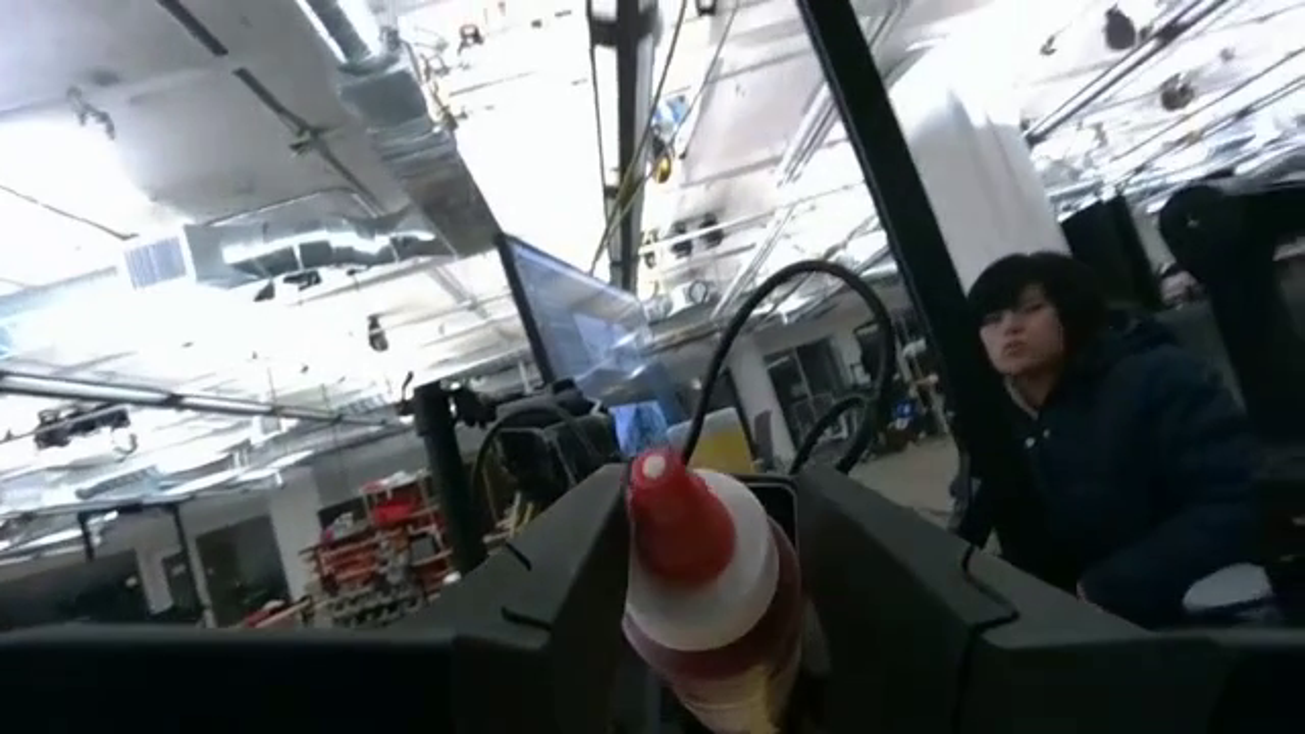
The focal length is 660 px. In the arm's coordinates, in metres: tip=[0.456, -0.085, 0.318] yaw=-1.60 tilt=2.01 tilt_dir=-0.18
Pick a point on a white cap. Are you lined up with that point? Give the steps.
White cap: at (749, 563)
Where the gripper would land, going straight down: (760, 611)
Offset right in the picture ≈ -0.001 m
Offset up in the picture ≈ -0.009 m, ignoring height (the point only appears above the landing spot because of the viewpoint)
Picture right, in the arm's axes = (cos(yaw), sin(yaw)) = (cos(-1.60), sin(-1.60)) = (-0.029, -1.000)
Picture up, in the arm's axes = (-sin(yaw), cos(yaw)) = (1.000, -0.029)
Move = offset right × picture right + offset up × picture up = -0.001 × (-0.029, -1.000) + (-0.009) × (1.000, -0.029) = (-0.009, 0.001) m
Target = tip + move = (0.456, -0.085) + (-0.009, 0.001) = (0.447, -0.084) m
Distance to move = √((-0.009)² + 0.001²) = 0.009 m
Lined up (within 0.02 m)? 0.009 < 0.02, so yes
